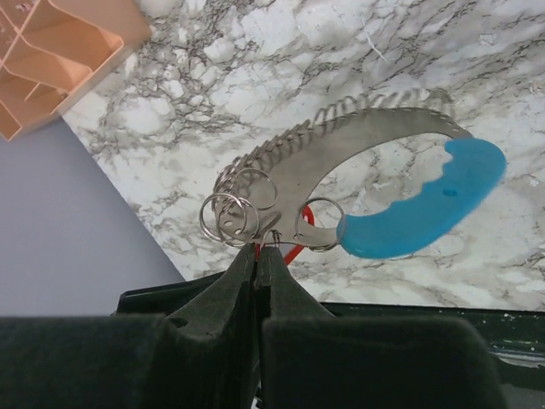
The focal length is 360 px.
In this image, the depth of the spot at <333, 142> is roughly 16.4 cm.
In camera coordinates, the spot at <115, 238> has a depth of 69.3 cm.
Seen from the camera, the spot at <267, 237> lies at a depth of 15.4 cm.
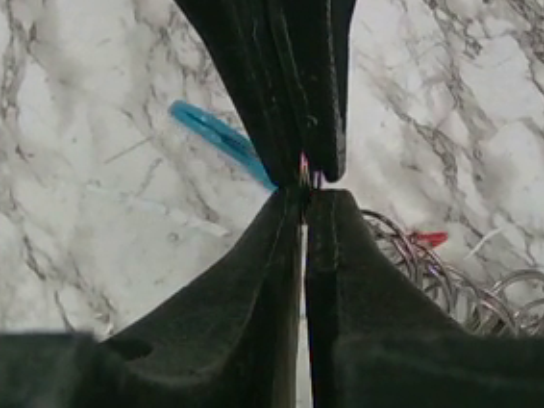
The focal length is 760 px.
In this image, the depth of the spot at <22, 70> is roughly 50.2 cm.
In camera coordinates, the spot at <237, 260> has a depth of 10.5 cm.
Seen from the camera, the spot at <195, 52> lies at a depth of 48.1 cm.
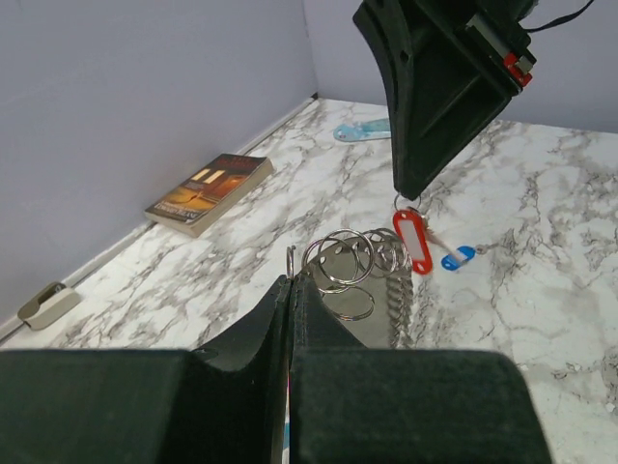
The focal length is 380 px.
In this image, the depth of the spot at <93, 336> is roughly 46.7 cm.
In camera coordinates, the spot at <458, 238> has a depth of 49.5 cm.
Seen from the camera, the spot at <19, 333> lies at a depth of 49.3 cm.
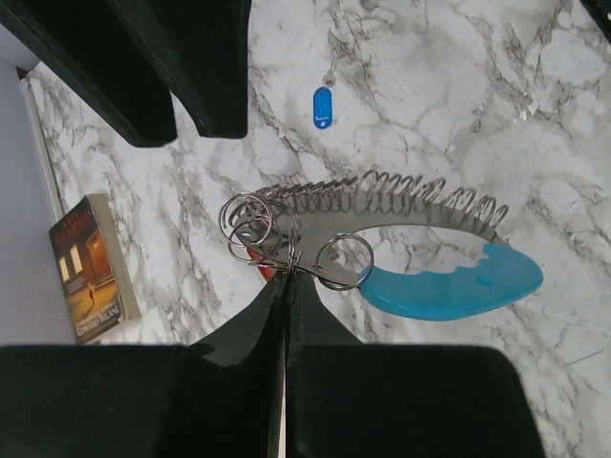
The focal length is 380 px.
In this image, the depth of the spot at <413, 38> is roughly 39.2 cm.
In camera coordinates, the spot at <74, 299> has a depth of 56.4 cm.
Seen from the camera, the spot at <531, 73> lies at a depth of 34.7 cm.
